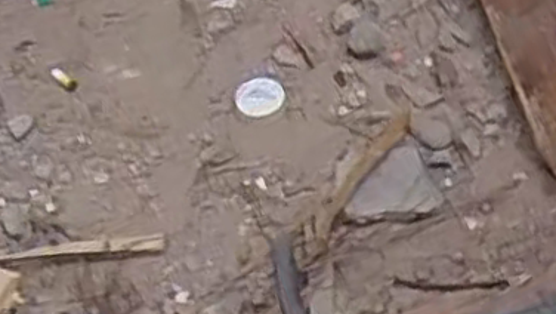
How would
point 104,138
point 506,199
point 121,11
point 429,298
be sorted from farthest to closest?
point 121,11 → point 104,138 → point 506,199 → point 429,298

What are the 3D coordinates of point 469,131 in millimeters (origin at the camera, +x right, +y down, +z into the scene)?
(147, -20, 723)

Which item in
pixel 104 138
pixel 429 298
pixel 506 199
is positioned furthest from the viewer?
pixel 104 138

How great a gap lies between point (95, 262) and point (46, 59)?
210 millimetres

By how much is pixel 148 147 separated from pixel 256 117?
0.089m

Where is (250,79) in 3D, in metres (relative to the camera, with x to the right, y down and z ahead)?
(-0.022, -0.063, 0.775)

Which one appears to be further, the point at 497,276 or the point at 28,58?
the point at 28,58

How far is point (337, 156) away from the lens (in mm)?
725

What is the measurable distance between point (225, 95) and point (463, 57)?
19.6 centimetres

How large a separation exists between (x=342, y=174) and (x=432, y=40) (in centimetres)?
15.3

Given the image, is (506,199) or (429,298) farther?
(506,199)

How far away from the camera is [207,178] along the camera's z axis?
0.733 meters

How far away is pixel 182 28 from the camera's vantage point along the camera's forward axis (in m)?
0.830

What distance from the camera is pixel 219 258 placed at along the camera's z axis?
68.7 cm

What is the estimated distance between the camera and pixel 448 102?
29.27 inches

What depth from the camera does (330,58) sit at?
78.7cm

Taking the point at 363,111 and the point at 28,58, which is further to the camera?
the point at 28,58

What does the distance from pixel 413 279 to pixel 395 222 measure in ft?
0.165

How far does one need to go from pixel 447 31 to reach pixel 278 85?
150 mm

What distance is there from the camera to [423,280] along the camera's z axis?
2.100 ft

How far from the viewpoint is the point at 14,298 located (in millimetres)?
665

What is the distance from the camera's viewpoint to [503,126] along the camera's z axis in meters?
0.724

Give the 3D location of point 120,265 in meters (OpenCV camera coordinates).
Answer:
(-0.113, 0.079, 0.686)
